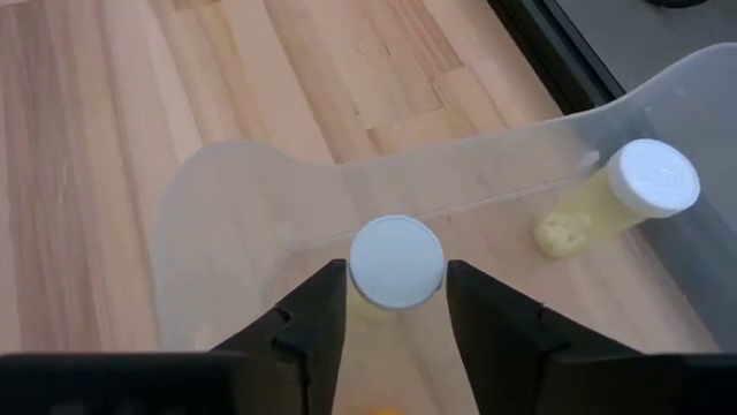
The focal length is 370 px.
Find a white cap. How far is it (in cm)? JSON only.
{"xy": [396, 262], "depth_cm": 10.3}
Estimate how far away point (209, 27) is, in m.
0.21
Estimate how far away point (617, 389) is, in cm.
4.5
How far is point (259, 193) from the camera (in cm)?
17.9
